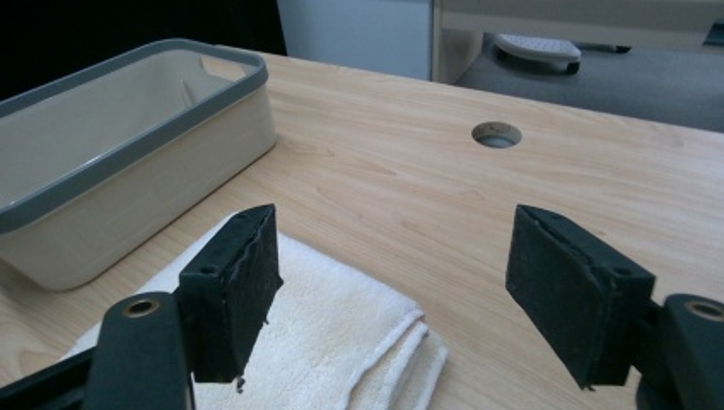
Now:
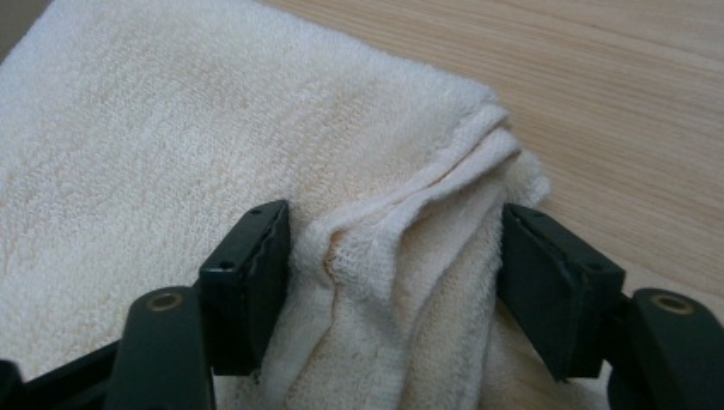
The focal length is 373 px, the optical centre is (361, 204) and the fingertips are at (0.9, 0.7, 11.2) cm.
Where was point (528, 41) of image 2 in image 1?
[444, 265]
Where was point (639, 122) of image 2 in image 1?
[494, 317]
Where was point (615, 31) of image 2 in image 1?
[487, 264]
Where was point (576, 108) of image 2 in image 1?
[464, 307]
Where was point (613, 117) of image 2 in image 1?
[482, 313]
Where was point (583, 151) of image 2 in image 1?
[465, 332]
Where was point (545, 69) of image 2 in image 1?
[451, 282]
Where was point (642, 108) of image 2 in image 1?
[497, 310]
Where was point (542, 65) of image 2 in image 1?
[449, 280]
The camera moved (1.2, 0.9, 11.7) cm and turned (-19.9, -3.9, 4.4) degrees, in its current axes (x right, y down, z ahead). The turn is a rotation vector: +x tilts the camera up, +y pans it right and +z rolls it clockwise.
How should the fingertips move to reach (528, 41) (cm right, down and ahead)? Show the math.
Same point in image 1: (444, 265)
Lens distortion: small
With the camera's turn undone = (444, 265) rotated by (19.9, 3.9, -4.4) degrees = (471, 126)
Disparity in y = 126 − 41 = 85 px
Pixels from centre = 126 − 204 = -78 px
Depth = (focal length × move down − pixels from centre × move ahead) / disparity = (373 × 0.9 − (-78) × 11.7) / 85 = (335.7 − (-912.6)) / 85 = 1248.3 / 85 = 14.7 cm
Right of the camera = (x − centre x) × depth / focal length = (528 − 361) × 14.7 / 373 = 6.6 cm
Down from the camera = (y − centre y) × depth / focal length = (41 − 204) × 14.7 / 373 = -6.4 cm
Offset = (right, down, depth) − fingertips = (6.6, -6.4, 14.7) − (0.9, 0.7, 11.2) = (5.7, -7.1, 3.5) cm
Between the fingers? no
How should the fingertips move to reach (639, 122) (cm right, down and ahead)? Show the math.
Same point in image 1: (494, 317)
Lens distortion: small
With the camera's turn undone = (494, 317) rotated by (19.9, 3.9, -4.4) degrees = (521, 174)
Disparity in x = 521 − 639 = -118 px
Pixels from centre = 521 − 361 = 160 px
Depth = (focal length × move right − pixels from centre × move ahead) / disparity = (373 × 1.2 − 160 × 11.7) / (-118) = (447.6 − 1872) / (-118) = -1424.4 / (-118) = 12.1 cm
Right of the camera ≈ 9.2 cm
Down from the camera ≈ -2.7 cm
Offset = (right, down, depth) − fingertips = (9.2, -2.7, 12.1) − (0.9, 0.7, 11.2) = (8.3, -3.4, 0.9) cm
Between the fingers? no
